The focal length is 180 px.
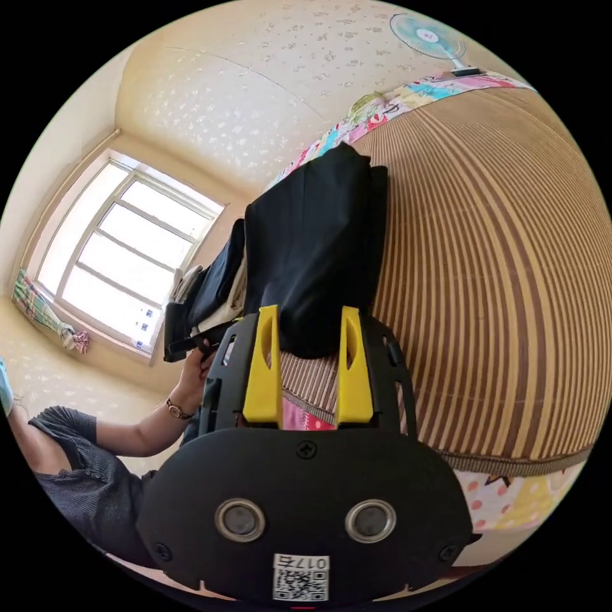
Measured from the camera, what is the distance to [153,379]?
1718 mm

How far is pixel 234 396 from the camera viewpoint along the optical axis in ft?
0.22

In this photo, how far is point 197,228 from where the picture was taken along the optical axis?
7.021 ft

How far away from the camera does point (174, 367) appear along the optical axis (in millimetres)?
1876

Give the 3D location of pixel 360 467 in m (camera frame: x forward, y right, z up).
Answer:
(0.039, 0.016, -0.044)

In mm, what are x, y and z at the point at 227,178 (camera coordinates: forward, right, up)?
(1900, -1090, 1906)

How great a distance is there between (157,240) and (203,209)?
0.80m

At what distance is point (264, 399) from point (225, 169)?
109.88 inches

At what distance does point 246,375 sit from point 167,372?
259.2 centimetres

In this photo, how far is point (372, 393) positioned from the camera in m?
0.07

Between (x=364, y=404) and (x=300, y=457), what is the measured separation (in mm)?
34

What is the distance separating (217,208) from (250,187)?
55.3 cm

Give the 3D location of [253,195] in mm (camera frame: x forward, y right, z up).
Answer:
(2142, -759, 1727)

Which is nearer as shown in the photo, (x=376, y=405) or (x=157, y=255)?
(x=376, y=405)

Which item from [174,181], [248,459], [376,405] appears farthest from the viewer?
[174,181]

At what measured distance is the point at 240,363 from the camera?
7.9cm

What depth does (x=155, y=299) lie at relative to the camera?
1.83m

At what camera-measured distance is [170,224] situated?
189.1 centimetres

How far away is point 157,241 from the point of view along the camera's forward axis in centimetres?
181.3

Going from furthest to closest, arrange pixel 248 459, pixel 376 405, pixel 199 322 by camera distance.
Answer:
pixel 199 322
pixel 376 405
pixel 248 459

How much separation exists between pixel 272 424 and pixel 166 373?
2.62m

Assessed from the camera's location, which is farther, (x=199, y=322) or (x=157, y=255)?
(x=157, y=255)
